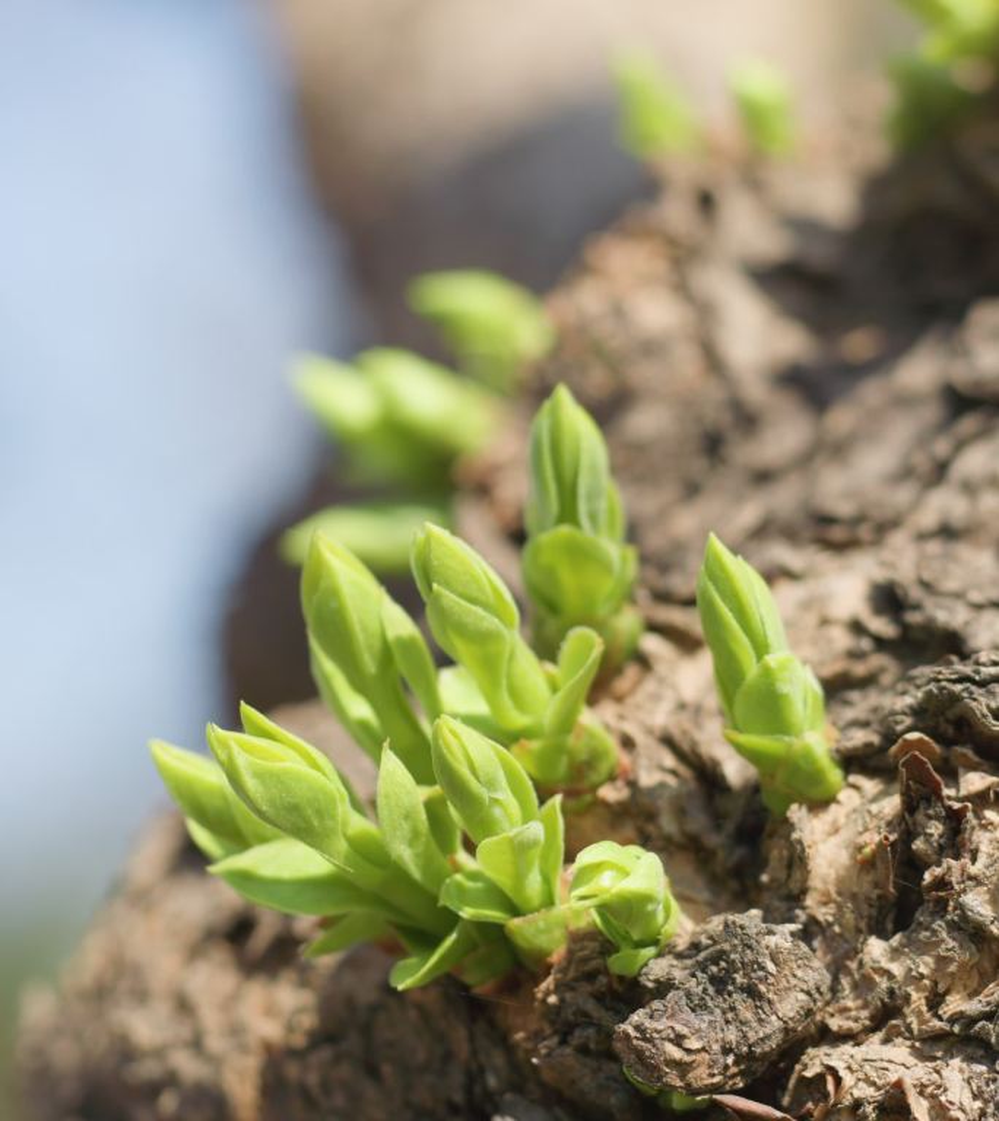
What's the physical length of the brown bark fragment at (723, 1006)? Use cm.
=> 1.3 cm
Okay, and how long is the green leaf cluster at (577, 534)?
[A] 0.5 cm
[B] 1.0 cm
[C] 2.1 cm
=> [C] 2.1 cm
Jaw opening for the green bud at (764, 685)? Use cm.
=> 0.6 cm
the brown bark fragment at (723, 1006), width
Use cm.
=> 0.9 cm
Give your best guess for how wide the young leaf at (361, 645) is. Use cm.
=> 0.6 cm
